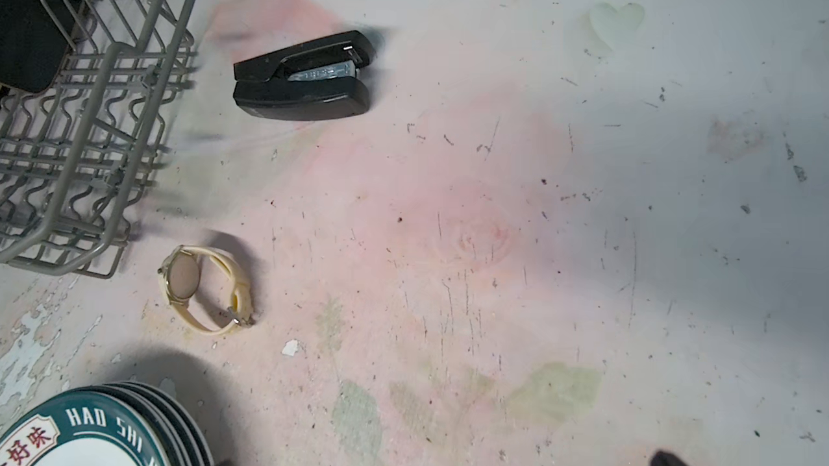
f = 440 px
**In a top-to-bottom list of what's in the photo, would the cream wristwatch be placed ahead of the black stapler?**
No.

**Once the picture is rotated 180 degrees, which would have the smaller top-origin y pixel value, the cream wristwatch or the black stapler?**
The cream wristwatch.

